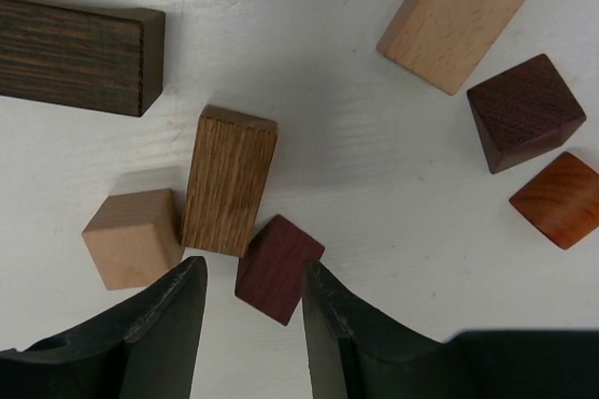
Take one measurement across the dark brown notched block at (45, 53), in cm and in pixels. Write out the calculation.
Physical size ≈ 3.0 cm
Opposite edges: (38, 101), (54, 4)
Apparent size = √((54 − 38)² + (101 − 4)²) = 98 px
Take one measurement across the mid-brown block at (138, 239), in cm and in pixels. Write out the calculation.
Physical size ≈ 3.4 cm
Opposite edges: (89, 247), (176, 234)
Apparent size = √((176 − 89)² + (247 − 234)²) = 88 px
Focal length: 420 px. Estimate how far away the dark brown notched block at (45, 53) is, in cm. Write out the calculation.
Distance = focal length × physical size / apparent size = 420 × 3.0 / 98 = 12.9 cm
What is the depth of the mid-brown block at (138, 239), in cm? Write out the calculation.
Distance = focal length × physical size / apparent size = 420 × 3.4 / 88 = 16.2 cm
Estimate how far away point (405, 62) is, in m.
0.141
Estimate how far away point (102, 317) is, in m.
0.091
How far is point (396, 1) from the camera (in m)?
0.144
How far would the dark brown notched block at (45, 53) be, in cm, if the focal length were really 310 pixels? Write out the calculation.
Distance = focal length × physical size / apparent size = 310 × 3.0 / 98 = 9.5 cm
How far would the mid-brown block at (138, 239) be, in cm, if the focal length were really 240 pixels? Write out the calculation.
Distance = focal length × physical size / apparent size = 240 × 3.4 / 88 = 9.3 cm
